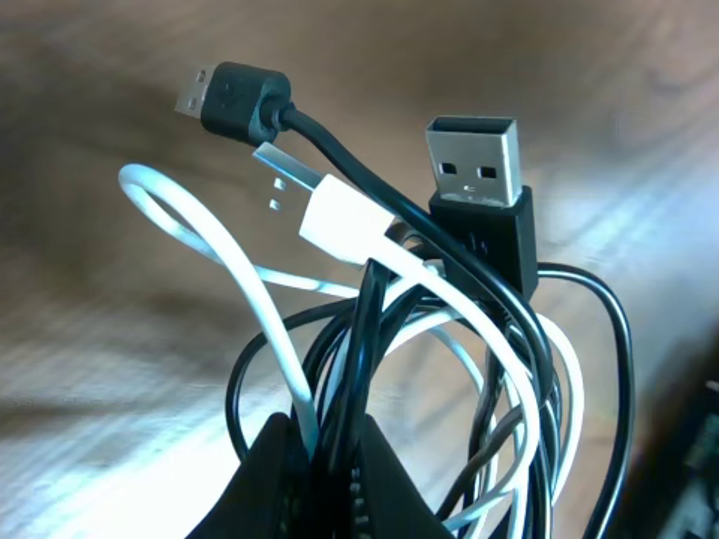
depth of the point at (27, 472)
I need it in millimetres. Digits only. 156
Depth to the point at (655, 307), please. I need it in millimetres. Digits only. 350
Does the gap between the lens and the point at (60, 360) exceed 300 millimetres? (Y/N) N
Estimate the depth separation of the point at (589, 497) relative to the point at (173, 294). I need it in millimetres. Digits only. 122
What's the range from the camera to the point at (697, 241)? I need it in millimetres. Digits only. 380
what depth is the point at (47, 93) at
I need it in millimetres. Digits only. 163
